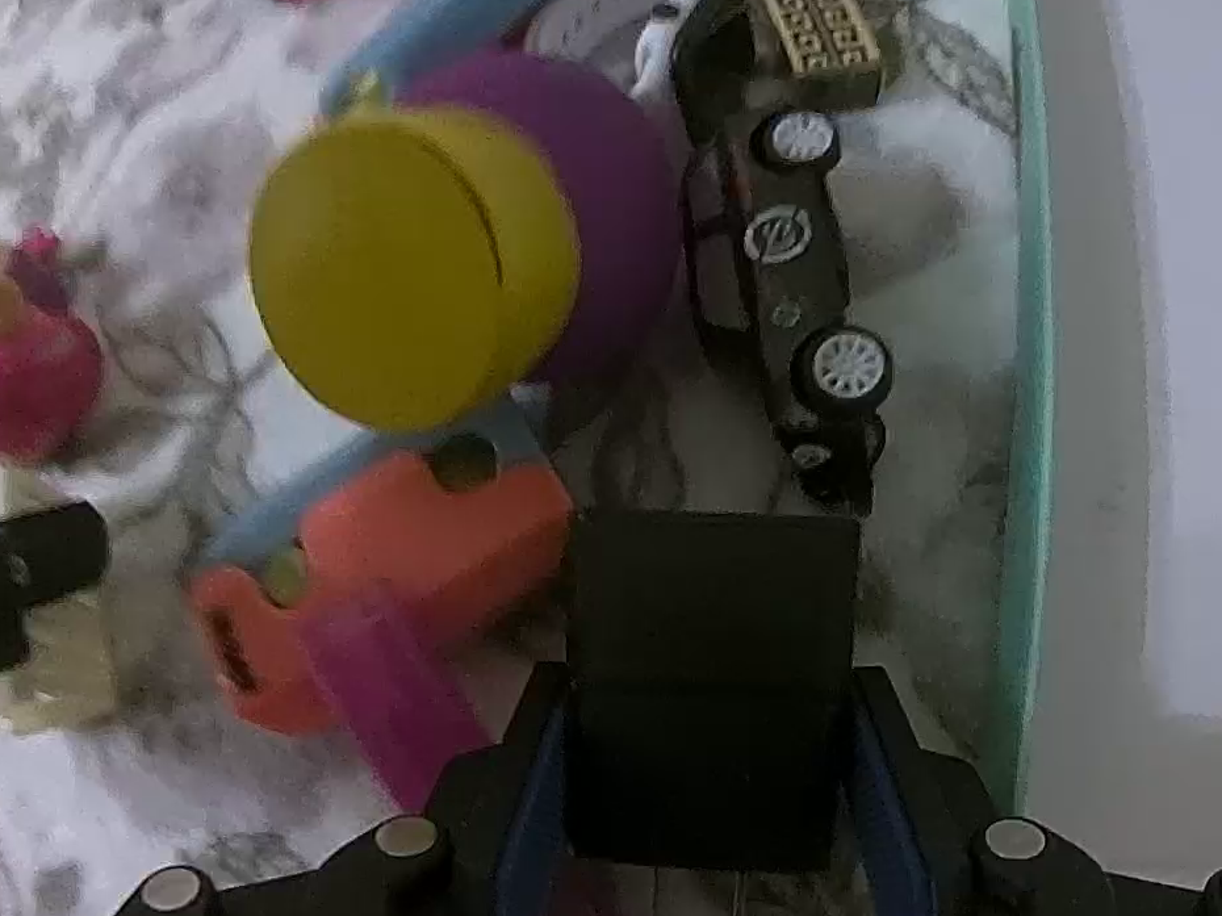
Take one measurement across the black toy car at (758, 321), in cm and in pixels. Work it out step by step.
Physical size ≈ 2.4 cm
Edges: (700, 335), (847, 301)
Apparent size = √((847 − 700)² + (335 − 301)²) = 151 px
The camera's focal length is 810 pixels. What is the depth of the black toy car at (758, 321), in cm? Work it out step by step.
Distance from the camera = focal length × physical size ÷ apparent size = 810 × 2.4 ÷ 151 = 12.9 cm
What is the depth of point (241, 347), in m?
0.157
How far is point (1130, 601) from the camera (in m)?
0.127
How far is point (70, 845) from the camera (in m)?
0.125
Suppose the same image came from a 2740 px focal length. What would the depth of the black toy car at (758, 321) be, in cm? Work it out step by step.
Distance from the camera = focal length × physical size ÷ apparent size = 2740 × 2.4 ÷ 151 = 43.5 cm
